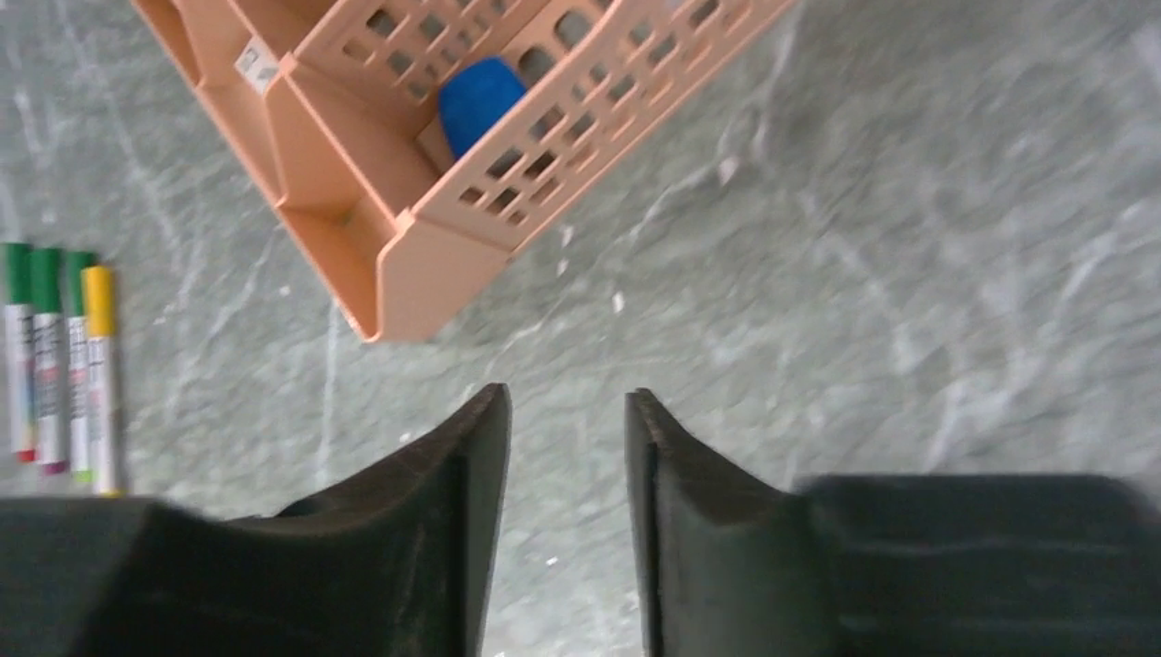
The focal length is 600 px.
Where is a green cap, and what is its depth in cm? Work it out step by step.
Location: (18, 249)
Edge pixels: (18, 242), (18, 304)
Size in pixels = 304 - 242 = 62 px
Physical size ≈ 3.9 cm
Depth = focal length × physical size / size in pixels = 600 × 3.9 / 62 = 37.7 cm
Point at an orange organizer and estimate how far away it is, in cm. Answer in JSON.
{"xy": [316, 74], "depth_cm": 22.7}
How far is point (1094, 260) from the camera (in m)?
0.221
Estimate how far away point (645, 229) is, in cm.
26.9
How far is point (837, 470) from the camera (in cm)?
24.4
